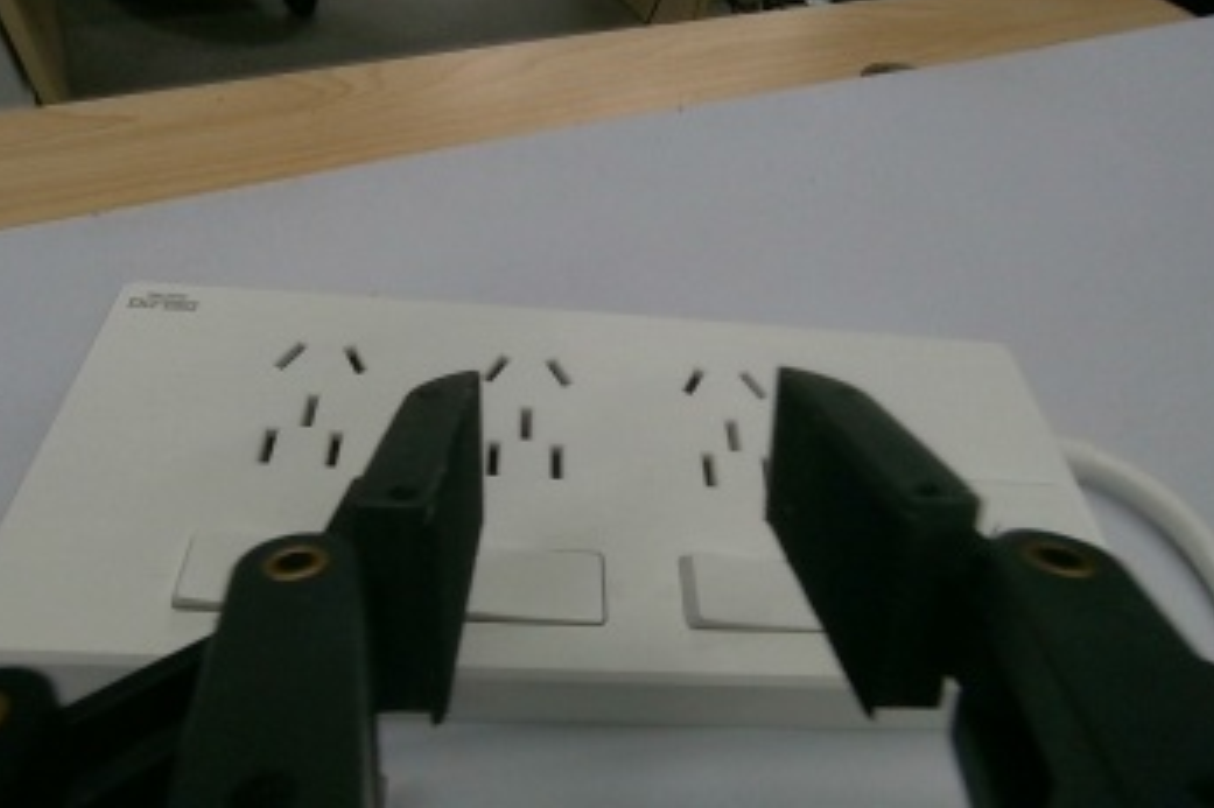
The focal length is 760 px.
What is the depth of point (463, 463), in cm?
9.1
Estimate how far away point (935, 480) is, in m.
0.074
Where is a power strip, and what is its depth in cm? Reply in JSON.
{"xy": [638, 617], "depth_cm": 13.3}
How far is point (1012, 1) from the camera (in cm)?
43.1
